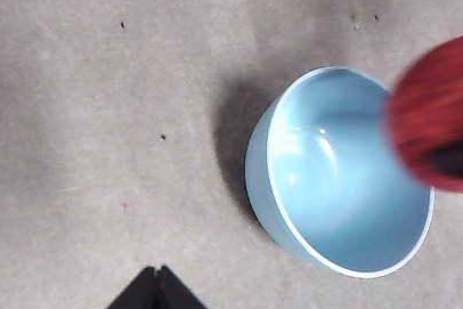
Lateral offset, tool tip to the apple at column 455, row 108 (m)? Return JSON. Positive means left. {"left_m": -0.124}
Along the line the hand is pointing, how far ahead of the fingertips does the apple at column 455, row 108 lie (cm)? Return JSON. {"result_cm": 9.7}
